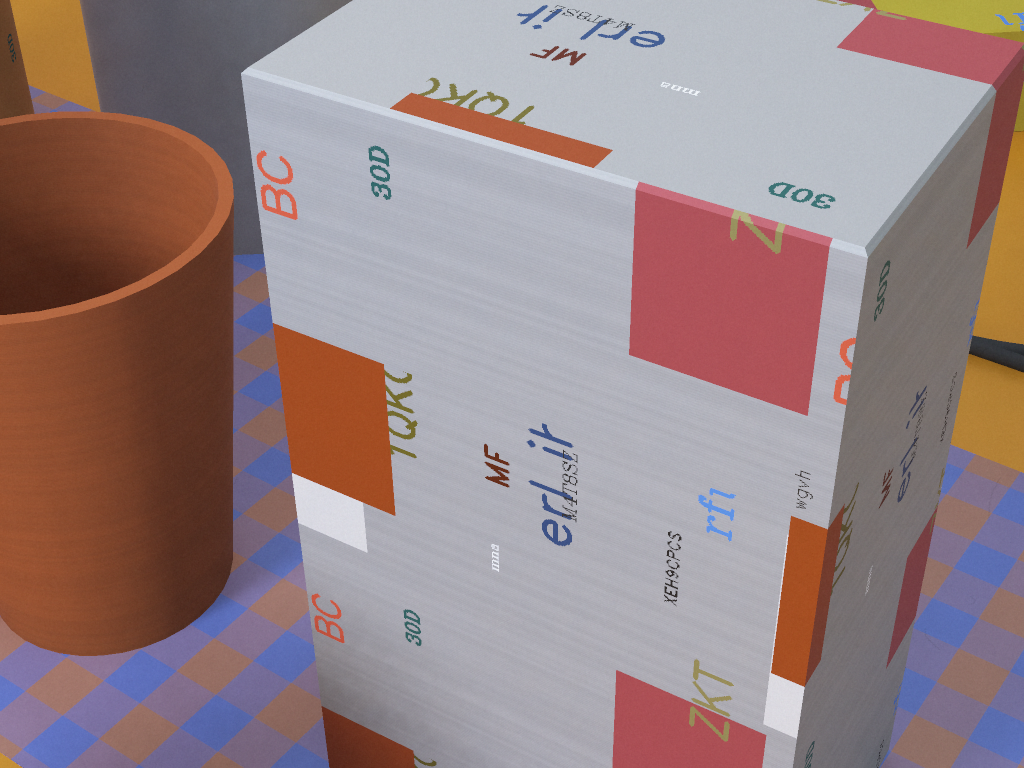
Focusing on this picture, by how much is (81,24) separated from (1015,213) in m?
0.348

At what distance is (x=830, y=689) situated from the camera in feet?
0.854

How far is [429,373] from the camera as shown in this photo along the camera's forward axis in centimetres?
24.8

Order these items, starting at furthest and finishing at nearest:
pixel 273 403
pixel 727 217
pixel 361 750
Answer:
1. pixel 273 403
2. pixel 361 750
3. pixel 727 217

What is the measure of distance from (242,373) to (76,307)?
0.485 feet

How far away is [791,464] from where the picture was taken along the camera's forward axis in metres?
0.219

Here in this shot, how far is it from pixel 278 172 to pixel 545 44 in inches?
1.73

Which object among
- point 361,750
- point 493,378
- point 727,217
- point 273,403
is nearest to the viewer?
point 727,217

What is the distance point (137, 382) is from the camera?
311 mm

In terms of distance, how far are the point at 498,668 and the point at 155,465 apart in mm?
91

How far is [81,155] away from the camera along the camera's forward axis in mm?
354

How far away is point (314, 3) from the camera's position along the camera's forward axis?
1.469ft

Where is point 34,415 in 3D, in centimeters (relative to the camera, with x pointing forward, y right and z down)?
(30.7, -9.0, 0.6)

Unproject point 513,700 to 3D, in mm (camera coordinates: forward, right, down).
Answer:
(284, 0, 55)

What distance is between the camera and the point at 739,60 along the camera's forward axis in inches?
9.21

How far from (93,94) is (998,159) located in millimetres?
399

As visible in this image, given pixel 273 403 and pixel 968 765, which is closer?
pixel 968 765

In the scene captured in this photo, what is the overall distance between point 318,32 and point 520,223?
4.8 centimetres

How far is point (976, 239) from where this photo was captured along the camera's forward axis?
9.77 inches

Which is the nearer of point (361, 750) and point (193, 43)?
point (361, 750)

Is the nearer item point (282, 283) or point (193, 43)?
point (282, 283)

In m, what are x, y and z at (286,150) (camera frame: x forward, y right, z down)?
(0.238, -0.033, -0.034)

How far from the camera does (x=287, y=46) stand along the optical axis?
23.9 centimetres
